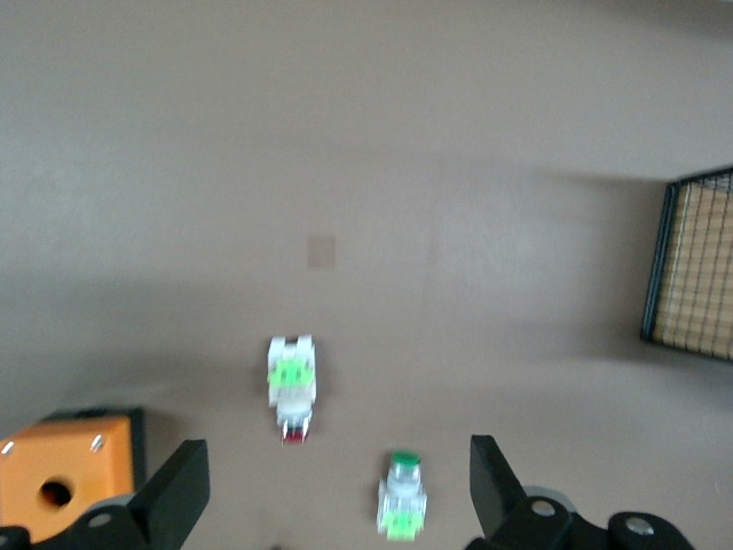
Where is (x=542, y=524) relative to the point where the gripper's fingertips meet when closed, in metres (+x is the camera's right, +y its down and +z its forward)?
(0.049, -0.008, -0.066)

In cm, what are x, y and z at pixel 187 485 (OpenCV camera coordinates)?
(-5.5, 6.2, 13.2)

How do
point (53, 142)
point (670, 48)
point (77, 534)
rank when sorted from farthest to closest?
1. point (670, 48)
2. point (53, 142)
3. point (77, 534)

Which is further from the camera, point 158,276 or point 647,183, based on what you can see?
point 647,183

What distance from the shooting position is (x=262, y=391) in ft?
1.237

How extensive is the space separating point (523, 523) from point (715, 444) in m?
0.471

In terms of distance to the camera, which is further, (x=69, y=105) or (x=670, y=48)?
(x=670, y=48)

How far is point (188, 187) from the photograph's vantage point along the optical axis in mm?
360

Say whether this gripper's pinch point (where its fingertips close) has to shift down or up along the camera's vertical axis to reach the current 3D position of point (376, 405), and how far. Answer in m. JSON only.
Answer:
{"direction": "down", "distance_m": 0.048}

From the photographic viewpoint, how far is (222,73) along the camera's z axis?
35.9cm

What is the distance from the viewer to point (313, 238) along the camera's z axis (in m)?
0.376

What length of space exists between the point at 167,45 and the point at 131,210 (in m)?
0.135

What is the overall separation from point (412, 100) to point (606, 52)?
0.188m

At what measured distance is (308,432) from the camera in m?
0.379

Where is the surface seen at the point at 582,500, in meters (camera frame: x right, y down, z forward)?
(0.203, 0.211, 0.422)

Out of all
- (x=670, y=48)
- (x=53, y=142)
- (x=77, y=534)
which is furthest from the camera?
(x=670, y=48)

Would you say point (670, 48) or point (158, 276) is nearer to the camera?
point (158, 276)

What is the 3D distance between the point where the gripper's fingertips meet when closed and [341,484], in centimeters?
25.5

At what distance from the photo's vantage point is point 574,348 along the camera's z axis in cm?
41.3

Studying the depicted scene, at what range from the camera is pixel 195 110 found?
1.175 ft

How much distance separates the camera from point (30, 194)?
0.345 meters

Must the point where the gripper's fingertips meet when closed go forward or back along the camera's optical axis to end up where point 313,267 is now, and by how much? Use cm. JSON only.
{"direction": "forward", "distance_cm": 21.3}

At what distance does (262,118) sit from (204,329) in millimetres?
181

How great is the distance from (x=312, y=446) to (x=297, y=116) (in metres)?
0.282

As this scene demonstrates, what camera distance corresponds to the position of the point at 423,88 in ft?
1.253

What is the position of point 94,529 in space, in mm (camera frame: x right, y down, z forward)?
(-62, 56, 99)

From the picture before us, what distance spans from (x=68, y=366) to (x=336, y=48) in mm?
341
